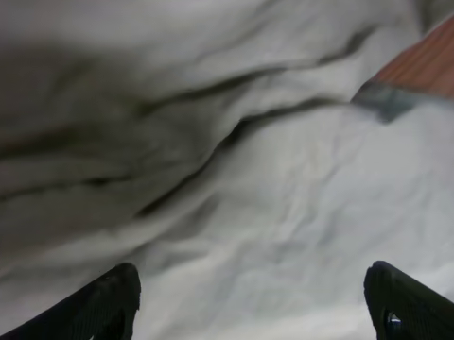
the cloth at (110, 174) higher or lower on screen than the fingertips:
Higher
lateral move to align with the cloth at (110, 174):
Left by 0.08 metres
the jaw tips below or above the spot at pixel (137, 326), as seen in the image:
Above
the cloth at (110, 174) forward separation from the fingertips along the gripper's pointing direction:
0.07 metres
